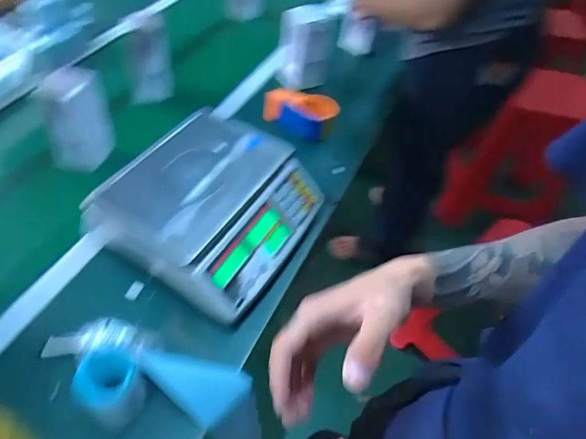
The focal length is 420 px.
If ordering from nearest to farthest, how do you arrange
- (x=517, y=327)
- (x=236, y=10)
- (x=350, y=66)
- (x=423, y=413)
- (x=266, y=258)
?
(x=517, y=327) < (x=423, y=413) < (x=266, y=258) < (x=350, y=66) < (x=236, y=10)

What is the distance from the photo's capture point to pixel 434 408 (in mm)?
486

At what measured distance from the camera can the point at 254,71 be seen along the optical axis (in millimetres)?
996

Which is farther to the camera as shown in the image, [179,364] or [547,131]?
[547,131]

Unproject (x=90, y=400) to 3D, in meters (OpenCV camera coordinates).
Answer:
(-0.241, 0.216, 0.477)

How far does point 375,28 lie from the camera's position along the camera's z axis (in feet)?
3.44

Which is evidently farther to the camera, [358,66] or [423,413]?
[358,66]

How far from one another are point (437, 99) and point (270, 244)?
0.57 meters

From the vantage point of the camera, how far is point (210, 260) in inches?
22.29

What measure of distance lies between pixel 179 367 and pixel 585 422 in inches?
16.65

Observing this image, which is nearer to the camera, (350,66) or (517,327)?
(517,327)

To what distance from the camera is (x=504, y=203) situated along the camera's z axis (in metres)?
1.60

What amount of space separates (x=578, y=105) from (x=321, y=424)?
1.23 m

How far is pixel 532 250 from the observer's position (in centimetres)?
38.4

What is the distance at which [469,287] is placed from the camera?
0.37 m

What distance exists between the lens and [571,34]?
1.82m

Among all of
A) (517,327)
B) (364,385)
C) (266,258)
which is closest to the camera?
(364,385)

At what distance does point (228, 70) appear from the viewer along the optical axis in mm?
1009

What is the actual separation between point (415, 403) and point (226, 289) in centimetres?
27.9

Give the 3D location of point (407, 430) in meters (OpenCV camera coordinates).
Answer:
(0.132, 0.245, 0.499)

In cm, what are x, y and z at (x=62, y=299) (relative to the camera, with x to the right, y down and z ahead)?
(-35.5, 12.3, 61.3)

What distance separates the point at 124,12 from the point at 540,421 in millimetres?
1713

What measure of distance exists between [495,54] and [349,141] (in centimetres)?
32.0
